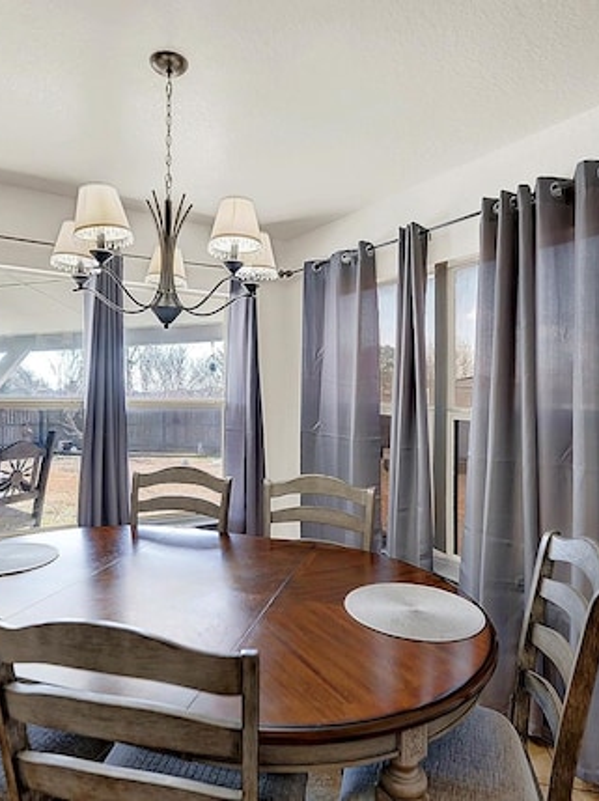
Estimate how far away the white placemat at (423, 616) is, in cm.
149.1
